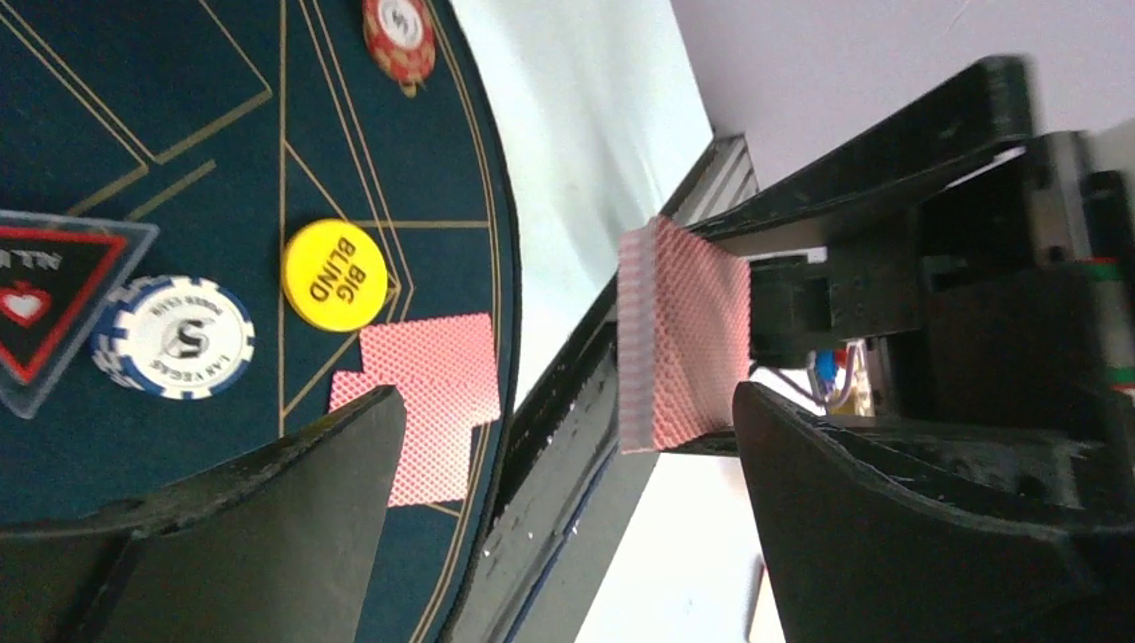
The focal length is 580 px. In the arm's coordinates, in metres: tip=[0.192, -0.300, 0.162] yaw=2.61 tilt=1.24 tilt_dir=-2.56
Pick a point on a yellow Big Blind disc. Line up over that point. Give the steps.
Yellow Big Blind disc: pixel (332, 268)
Where the gripper would land: (276, 393)
Gap right in the picture: about 0.018 m
Gap up in the picture: about 0.056 m
Picture right, in the arm's axes = (cos(yaw), sin(yaw)) = (cos(2.61), sin(2.61)) = (-0.862, 0.507)
Picture up, in the arm's axes = (-sin(yaw), cos(yaw)) = (-0.507, -0.862)
Move = gap right * picture right + gap up * picture up = 0.018 * (-0.862, 0.507) + 0.056 * (-0.507, -0.862) = (-0.044, -0.039) m
New position = tip + move = (0.192, -0.300) + (-0.044, -0.039) = (0.148, -0.339) m
Distance to move = sqrt((-0.044)^2 + (-0.039)^2) = 0.059 m
Lined up already (within 0.02 m)? 0.059 >= 0.02, so no
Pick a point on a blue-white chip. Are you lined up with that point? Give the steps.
Blue-white chip: pixel (171, 348)
Where the gripper would land: (276, 393)
Gap right in the picture: about -0.051 m
Gap up in the picture: about 0.014 m
Picture right, in the arm's axes = (cos(yaw), sin(yaw)) = (cos(2.61), sin(2.61)) = (-0.862, 0.507)
Picture up, in the arm's axes = (-sin(yaw), cos(yaw)) = (-0.507, -0.862)
Move = gap right * picture right + gap up * picture up = -0.051 * (-0.862, 0.507) + 0.014 * (-0.507, -0.862) = (0.037, -0.038) m
New position = tip + move = (0.192, -0.300) + (0.037, -0.038) = (0.229, -0.338) m
Distance to move = sqrt(0.037^2 + (-0.038)^2) = 0.053 m
Lined up (within 0.02 m)? 0.053 >= 0.02, so no
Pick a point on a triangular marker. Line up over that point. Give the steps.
Triangular marker: pixel (68, 257)
Where the gripper would land: (276, 393)
Gap right in the picture: about -0.075 m
Gap up in the picture: about 0.042 m
Picture right, in the arm's axes = (cos(yaw), sin(yaw)) = (cos(2.61), sin(2.61)) = (-0.862, 0.507)
Picture up, in the arm's axes = (-sin(yaw), cos(yaw)) = (-0.507, -0.862)
Move = gap right * picture right + gap up * picture up = -0.075 * (-0.862, 0.507) + 0.042 * (-0.507, -0.862) = (0.043, -0.074) m
New position = tip + move = (0.192, -0.300) + (0.043, -0.074) = (0.235, -0.374) m
Distance to move = sqrt(0.043^2 + (-0.074)^2) = 0.086 m
Lined up already (within 0.02 m)? 0.086 >= 0.02, so no
